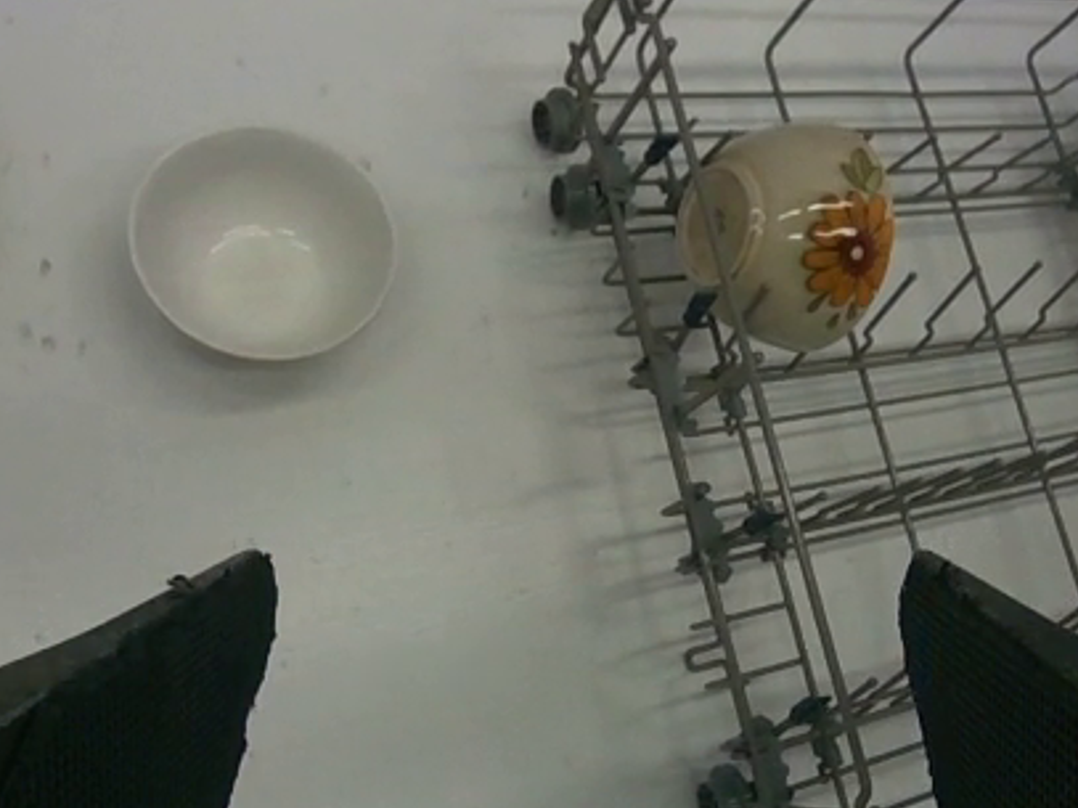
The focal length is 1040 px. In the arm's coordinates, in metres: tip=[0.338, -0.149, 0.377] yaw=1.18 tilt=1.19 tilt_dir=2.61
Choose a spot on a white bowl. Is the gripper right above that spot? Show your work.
White bowl: at (263, 245)
Spot straight below the gripper: (322, 737)
Error right in the picture ≈ -0.053 m
Error up in the picture ≈ 0.236 m
Picture right, in the arm's axes = (cos(yaw), sin(yaw)) = (cos(1.18), sin(1.18)) = (0.381, 0.925)
Picture up, in the arm's axes = (-sin(yaw), cos(yaw)) = (-0.925, 0.381)
Move = error right × picture right + error up × picture up = -0.053 × (0.381, 0.925) + 0.236 × (-0.925, 0.381) = (-0.238, 0.041) m
Goal = tip + move = (0.338, -0.149) + (-0.238, 0.041) = (0.100, -0.108) m
Distance to move = √((-0.238)² + 0.041²) = 0.242 m
Lined up (within 0.02 m)? 0.242 ≥ 0.02, so no
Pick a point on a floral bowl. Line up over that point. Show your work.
Floral bowl: at (787, 226)
Spot straight below the gripper: (322, 737)
Error right in the picture ≈ 0.172 m
Error up in the picture ≈ 0.224 m
Picture right, in the arm's axes = (cos(yaw), sin(yaw)) = (cos(1.18), sin(1.18)) = (0.381, 0.925)
Picture up, in the arm's axes = (-sin(yaw), cos(yaw)) = (-0.925, 0.381)
Move = error right × picture right + error up × picture up = 0.172 × (0.381, 0.925) + 0.224 × (-0.925, 0.381) = (-0.142, 0.244) m
Goal = tip + move = (0.338, -0.149) + (-0.142, 0.244) = (0.196, 0.095) m
Distance to move = √((-0.142)² + 0.244²) = 0.282 m
Lined up before moving (within 0.02 m)? 0.282 ≥ 0.02, so no
